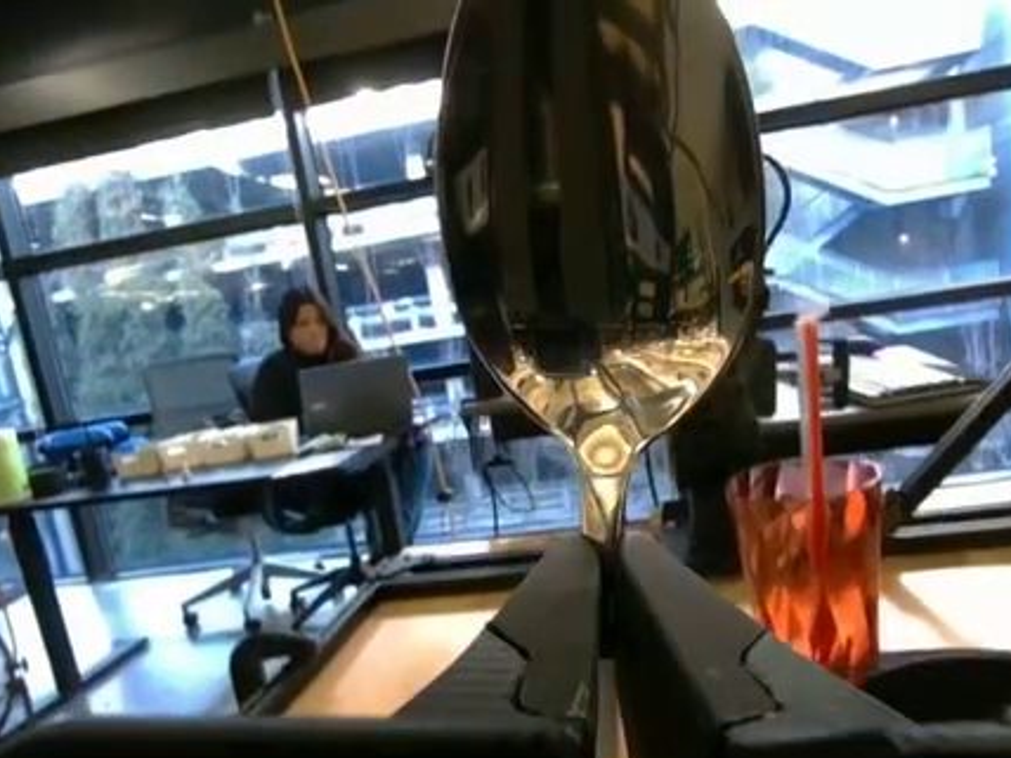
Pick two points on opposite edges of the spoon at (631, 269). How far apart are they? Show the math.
Physical size ≈ 4.6 cm
Endpoints: (445, 269), (759, 269)
Apparent size = 759 - 445 = 314 px
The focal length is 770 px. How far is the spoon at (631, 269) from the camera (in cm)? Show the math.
Distance = focal length · physical size / apparent size = 770 · 4.6 / 314 = 11.3 cm
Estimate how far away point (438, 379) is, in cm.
340.5
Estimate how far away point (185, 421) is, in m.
3.16
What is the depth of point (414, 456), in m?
2.54
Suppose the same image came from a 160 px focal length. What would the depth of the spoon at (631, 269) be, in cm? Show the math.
Distance = focal length · physical size / apparent size = 160 · 4.6 / 314 = 2.3 cm
